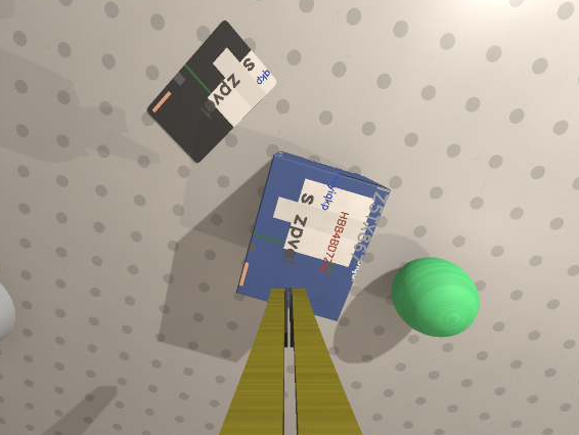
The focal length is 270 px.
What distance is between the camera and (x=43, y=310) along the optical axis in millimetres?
252

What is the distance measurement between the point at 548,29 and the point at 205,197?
0.862ft

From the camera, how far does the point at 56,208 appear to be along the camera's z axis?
0.224m

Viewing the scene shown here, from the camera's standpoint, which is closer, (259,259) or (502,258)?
(259,259)

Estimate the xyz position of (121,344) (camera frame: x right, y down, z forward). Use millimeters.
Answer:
(-165, 124, 260)

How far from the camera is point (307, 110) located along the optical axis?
0.199 metres

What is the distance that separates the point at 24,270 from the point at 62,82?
0.172 metres

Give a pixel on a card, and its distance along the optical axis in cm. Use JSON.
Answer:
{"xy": [212, 92], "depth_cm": 19.6}

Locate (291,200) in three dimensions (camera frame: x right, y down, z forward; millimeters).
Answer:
(1, -10, 147)

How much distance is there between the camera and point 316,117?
200 millimetres

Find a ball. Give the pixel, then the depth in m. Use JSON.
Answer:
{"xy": [435, 297], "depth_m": 0.180}

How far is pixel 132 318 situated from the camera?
0.252 metres

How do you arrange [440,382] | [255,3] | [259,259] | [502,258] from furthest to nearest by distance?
[440,382], [502,258], [255,3], [259,259]

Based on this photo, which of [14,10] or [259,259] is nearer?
[259,259]

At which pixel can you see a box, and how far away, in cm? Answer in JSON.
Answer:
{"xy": [311, 232], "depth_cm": 15.2}

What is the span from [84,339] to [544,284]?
419 mm

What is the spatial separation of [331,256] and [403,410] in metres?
0.224

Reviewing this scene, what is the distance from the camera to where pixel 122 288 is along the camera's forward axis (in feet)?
0.797

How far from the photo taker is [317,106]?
0.198m

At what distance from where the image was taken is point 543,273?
0.229 metres
